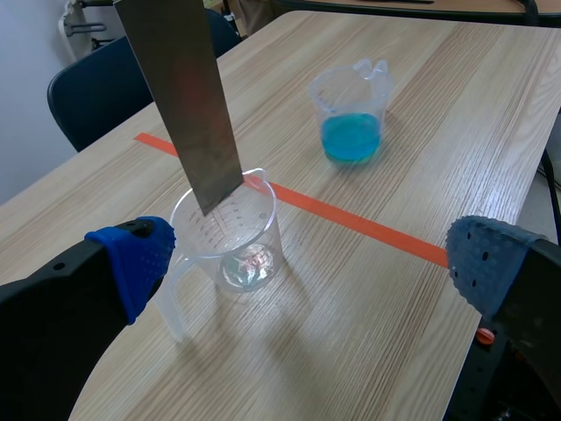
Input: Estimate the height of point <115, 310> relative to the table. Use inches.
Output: 8.7 inches.
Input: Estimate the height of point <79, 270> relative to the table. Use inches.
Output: 9.4 inches.
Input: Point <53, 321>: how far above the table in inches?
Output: 9.3 inches.
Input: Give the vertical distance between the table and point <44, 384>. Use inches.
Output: 9.1 inches.
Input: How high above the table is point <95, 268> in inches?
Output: 9.2 inches.
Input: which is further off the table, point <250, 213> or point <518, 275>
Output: Point <518, 275>.
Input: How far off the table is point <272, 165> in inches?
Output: 0.0 inches.
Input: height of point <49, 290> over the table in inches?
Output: 9.5 inches.
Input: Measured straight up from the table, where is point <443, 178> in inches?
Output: 0.0 inches.
